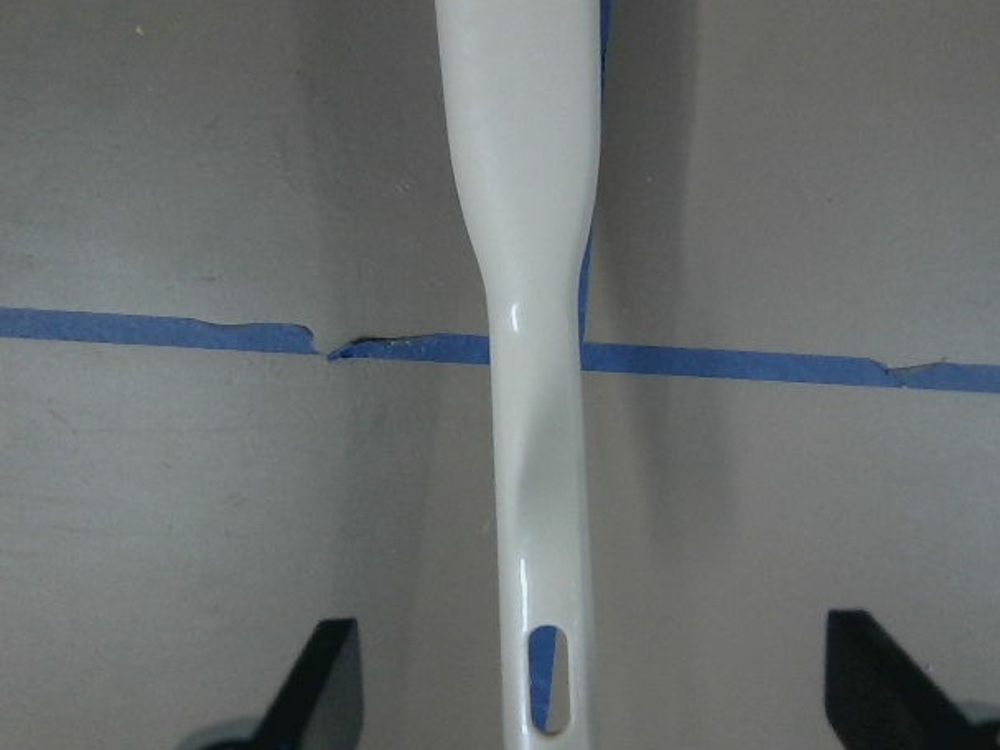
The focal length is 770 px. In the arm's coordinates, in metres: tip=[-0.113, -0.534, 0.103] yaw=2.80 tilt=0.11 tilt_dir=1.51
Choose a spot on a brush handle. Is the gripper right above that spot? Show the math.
Brush handle: pixel (528, 373)
Spot straight below the gripper: (576, 567)
Error right in the picture ≈ -0.010 m
Error up in the picture ≈ 0.047 m
Picture right, in the arm's axes = (cos(yaw), sin(yaw)) = (cos(2.80), sin(2.80)) = (-0.942, 0.335)
Picture up, in the arm's axes = (-sin(yaw), cos(yaw)) = (-0.335, -0.942)
Move = error right · picture right + error up · picture up = -0.010 · (-0.942, 0.335) + 0.047 · (-0.335, -0.942) = (-0.006, -0.048) m
New position = tip + move = (-0.113, -0.534) + (-0.006, -0.048) = (-0.119, -0.582) m
Distance to move = √((-0.006)² + (-0.048)²) = 0.048 m
Lined up (within 0.02 m)? 0.048 ≥ 0.02, so no
